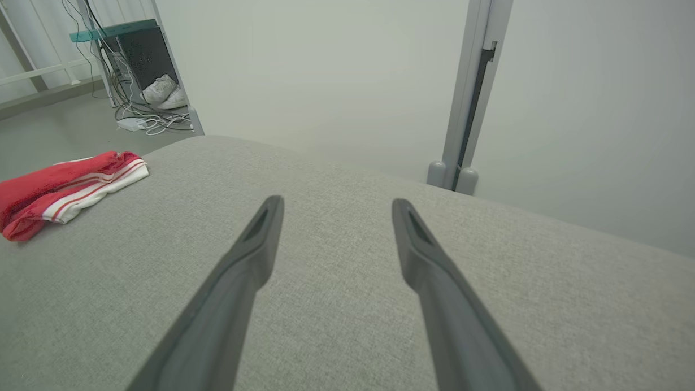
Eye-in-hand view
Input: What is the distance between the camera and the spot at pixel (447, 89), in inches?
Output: 21.9 inches.
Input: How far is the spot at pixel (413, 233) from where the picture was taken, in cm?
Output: 9.1 centimeters.
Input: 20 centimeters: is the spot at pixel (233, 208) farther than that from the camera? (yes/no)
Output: Yes.
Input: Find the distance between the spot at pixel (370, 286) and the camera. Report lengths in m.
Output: 0.238 meters.
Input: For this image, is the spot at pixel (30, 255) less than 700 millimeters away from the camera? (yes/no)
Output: Yes.
